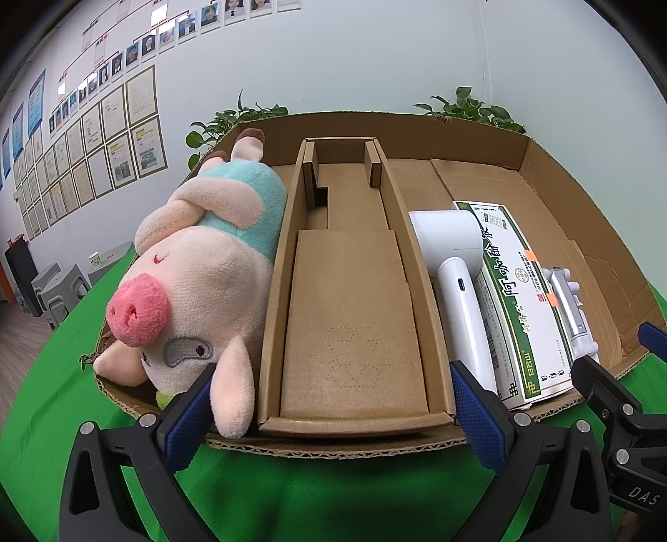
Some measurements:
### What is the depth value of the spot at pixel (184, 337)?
9.5 cm

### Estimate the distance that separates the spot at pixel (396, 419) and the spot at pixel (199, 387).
7.9 cm

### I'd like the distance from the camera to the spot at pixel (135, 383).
10.7 cm

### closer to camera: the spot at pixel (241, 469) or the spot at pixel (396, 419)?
The spot at pixel (396, 419)

